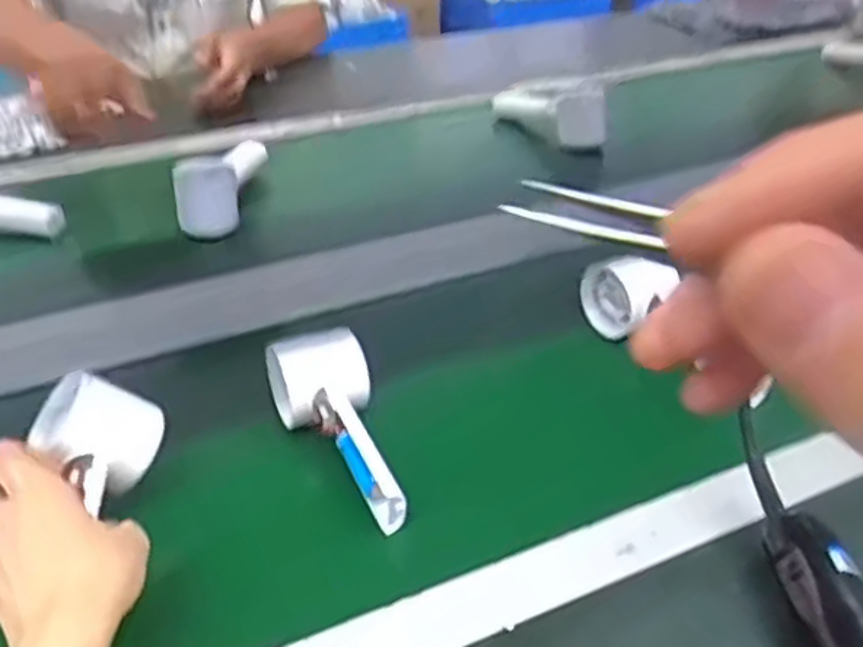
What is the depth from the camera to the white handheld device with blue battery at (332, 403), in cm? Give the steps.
Edge pixels: (326, 329), (384, 535)
True span parallel to the image plane ≈ 13.9 cm
Span in the image = √((384 - 326)² + (535 - 329)²) = 214 px
Focal length ≈ 860 px
Depth = focal length · true span / span in the image = 860 · 13.9 / 214 = 55.9 cm
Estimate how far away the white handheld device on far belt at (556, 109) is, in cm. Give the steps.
Edge pixels: (493, 112), (606, 109)
True span parallel to the image plane ≈ 13.5 cm
Span in the image = √((606 - 493)² + (112 - 109)²) = 113 px
Depth = focal length · true span / span in the image = 860 · 13.5 / 113 = 102.7 cm
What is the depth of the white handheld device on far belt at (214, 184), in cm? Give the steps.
Edge pixels: (263, 143), (186, 235)
True span parallel to the image plane ≈ 12.0 cm
Span in the image = √((263 - 186)² + (235 - 143)²) = 120 px
Depth = focal length · true span / span in the image = 860 · 12.0 / 120 = 86.0 cm
